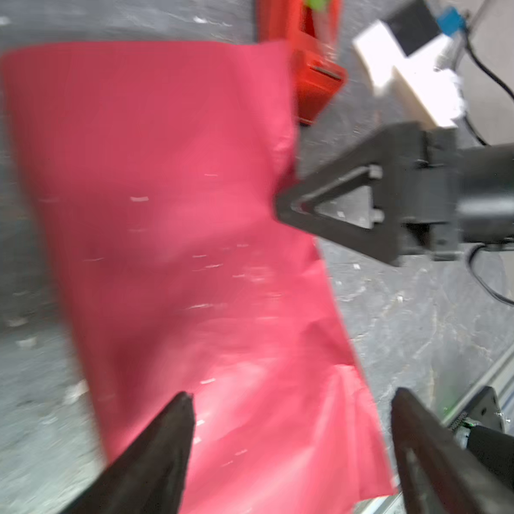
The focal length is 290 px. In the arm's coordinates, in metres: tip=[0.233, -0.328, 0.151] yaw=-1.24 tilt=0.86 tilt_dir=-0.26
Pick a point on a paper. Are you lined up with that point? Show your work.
Paper: at (169, 232)
Spot straight below the gripper: (221, 378)
Gap right in the image ~ -0.030 m
Gap up in the image ~ 0.065 m
Image right, in the arm's axes = (cos(yaw), sin(yaw)) = (cos(-1.24), sin(-1.24)) = (0.325, -0.946)
Image up, in the arm's axes = (-sin(yaw), cos(yaw)) = (0.946, 0.325)
Move = gap right * image right + gap up * image up = -0.030 * (0.325, -0.946) + 0.065 * (0.946, 0.325) = (0.052, 0.050) m
New position = tip + move = (0.233, -0.328) + (0.052, 0.050) = (0.285, -0.278) m
Distance to move = sqrt(0.052**2 + 0.050**2) = 0.072 m
Lined up (within 0.02 m)? 0.072 >= 0.02, so no
